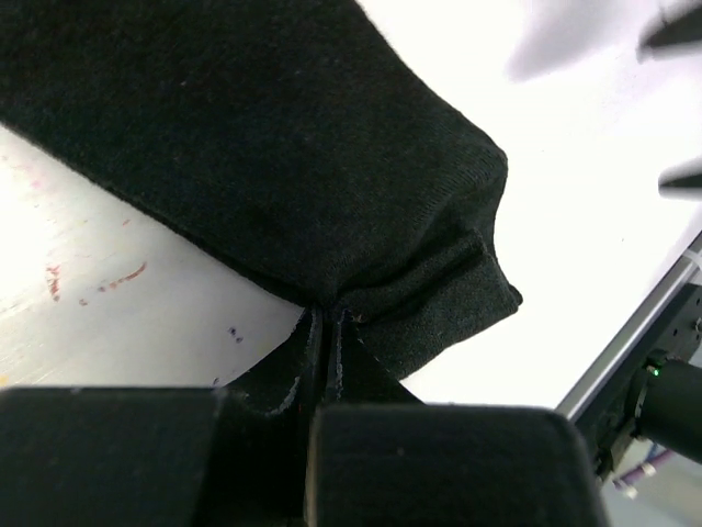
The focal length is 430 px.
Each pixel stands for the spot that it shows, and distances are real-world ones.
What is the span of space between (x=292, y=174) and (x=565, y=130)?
0.16m

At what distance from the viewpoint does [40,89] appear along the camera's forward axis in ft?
0.31

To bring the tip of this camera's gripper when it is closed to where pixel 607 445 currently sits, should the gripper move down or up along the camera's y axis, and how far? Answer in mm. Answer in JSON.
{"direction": "down", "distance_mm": 111}

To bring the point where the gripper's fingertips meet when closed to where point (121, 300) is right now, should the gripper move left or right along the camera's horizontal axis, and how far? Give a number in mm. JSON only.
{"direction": "left", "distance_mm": 57}

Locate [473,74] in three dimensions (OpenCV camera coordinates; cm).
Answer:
(5.0, -7.7, 17.1)

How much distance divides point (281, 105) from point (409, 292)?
0.08m

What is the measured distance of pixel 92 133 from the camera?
4.00 inches

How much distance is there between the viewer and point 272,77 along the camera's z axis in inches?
4.76

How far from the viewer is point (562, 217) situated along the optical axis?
0.753 feet

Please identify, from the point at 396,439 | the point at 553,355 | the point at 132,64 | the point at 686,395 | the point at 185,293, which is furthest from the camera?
the point at 686,395

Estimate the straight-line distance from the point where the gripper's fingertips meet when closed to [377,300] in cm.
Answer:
1.7

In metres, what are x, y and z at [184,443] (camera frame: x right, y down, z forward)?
(-0.012, 0.013, 0.031)

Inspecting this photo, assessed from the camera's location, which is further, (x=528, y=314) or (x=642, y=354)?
(x=642, y=354)

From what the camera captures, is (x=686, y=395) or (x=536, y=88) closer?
(x=536, y=88)

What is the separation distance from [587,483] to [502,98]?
0.604 ft

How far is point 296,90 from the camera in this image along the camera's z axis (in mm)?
126

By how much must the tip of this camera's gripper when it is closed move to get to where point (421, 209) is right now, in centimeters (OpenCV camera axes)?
(3.1, -3.8, 0.2)

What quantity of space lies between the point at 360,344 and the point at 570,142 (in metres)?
0.18

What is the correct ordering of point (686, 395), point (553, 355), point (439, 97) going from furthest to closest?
point (686, 395) > point (553, 355) > point (439, 97)

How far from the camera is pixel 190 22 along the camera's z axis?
0.346 ft

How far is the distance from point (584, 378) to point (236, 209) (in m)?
0.27

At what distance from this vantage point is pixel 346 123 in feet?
0.45

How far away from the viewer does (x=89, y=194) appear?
108mm

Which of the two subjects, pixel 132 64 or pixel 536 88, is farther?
pixel 536 88

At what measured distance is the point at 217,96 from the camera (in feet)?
0.38

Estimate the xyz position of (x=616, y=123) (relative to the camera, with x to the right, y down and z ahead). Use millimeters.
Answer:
(151, -81, 240)

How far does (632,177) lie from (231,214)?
10.04 inches
